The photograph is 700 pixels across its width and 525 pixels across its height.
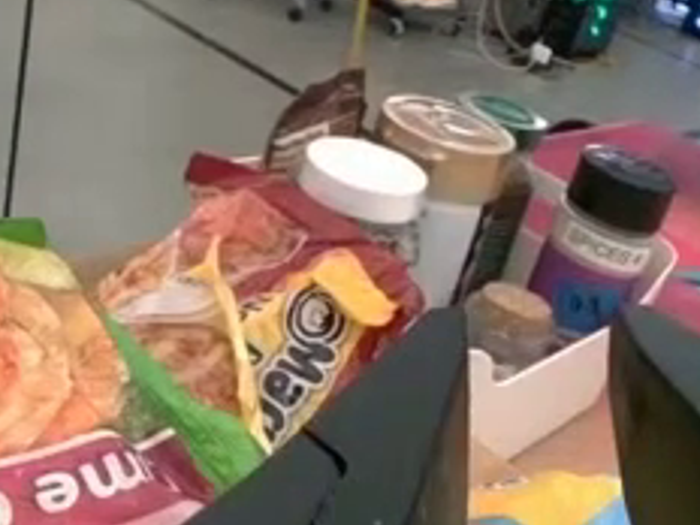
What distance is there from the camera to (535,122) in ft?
1.506

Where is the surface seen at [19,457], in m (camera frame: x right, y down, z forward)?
(-0.050, 0.029, 0.157)

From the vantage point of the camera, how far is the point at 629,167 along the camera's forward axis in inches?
16.25

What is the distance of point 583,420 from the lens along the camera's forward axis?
44.5 centimetres

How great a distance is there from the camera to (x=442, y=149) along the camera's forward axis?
37.6cm

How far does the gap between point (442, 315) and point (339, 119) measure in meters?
0.287

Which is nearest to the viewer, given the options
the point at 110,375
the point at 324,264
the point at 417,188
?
the point at 110,375

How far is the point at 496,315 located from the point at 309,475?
330 mm

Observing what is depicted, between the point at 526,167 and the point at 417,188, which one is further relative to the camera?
the point at 526,167

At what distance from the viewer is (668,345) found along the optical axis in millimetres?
92

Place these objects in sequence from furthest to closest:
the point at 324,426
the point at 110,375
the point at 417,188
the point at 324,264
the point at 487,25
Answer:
the point at 487,25 > the point at 417,188 > the point at 324,264 > the point at 110,375 > the point at 324,426

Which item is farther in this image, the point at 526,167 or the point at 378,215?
the point at 526,167

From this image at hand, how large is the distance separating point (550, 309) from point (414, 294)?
0.121 metres

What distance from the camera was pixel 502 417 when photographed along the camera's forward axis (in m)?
0.371

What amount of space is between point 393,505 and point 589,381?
38.1 cm

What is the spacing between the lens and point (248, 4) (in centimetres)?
425.8

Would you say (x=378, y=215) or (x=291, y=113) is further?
(x=291, y=113)

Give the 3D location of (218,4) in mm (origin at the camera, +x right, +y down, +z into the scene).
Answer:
(-548, -1098, 4137)

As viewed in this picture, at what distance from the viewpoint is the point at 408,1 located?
4.541 meters

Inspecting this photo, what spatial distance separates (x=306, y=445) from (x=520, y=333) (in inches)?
12.98

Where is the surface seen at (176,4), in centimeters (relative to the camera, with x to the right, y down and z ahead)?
(-69.6, -105.1, 397.3)

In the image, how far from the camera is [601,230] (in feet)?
1.347
